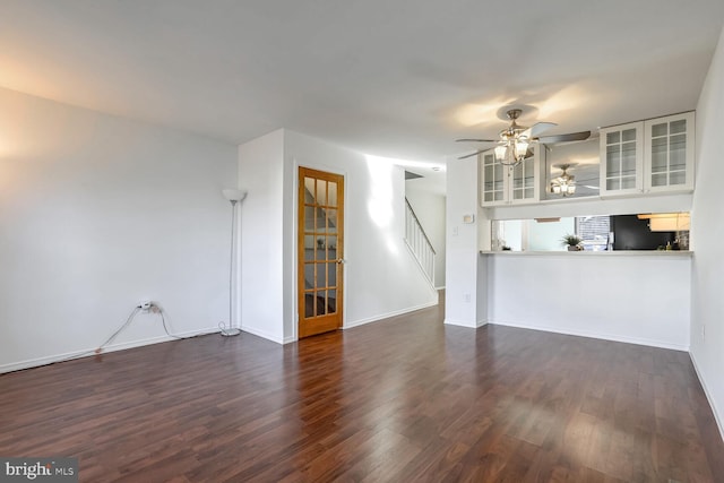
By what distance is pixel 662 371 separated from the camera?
10.4 feet

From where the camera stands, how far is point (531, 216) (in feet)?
15.8

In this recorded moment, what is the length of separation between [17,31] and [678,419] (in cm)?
509

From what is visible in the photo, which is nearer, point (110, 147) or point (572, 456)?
point (572, 456)

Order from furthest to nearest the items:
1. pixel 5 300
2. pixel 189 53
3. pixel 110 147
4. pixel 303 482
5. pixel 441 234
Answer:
pixel 441 234, pixel 110 147, pixel 5 300, pixel 189 53, pixel 303 482

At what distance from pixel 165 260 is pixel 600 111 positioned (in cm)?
510

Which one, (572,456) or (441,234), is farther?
(441,234)

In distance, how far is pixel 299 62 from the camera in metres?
2.62

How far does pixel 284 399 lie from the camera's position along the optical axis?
2613 millimetres

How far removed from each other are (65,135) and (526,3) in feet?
14.0

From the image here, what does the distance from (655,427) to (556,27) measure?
2.63 metres

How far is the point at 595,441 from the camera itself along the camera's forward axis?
2059mm

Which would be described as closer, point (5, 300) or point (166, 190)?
point (5, 300)

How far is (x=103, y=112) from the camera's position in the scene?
3686mm

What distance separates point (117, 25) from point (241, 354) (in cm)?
302

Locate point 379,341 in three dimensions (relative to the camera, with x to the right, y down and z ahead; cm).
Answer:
(22, 122, 421)

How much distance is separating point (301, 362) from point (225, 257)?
208cm

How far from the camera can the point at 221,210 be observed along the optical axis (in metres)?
4.69

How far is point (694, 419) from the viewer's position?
7.61ft

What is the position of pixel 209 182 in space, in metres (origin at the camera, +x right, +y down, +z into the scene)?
(-2.03, -0.79, 4.58)

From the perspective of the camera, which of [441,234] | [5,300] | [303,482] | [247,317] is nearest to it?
[303,482]

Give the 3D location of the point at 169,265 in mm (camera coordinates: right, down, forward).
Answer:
(-2368, 292, 4207)

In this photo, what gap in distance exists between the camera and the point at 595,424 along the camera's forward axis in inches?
88.5
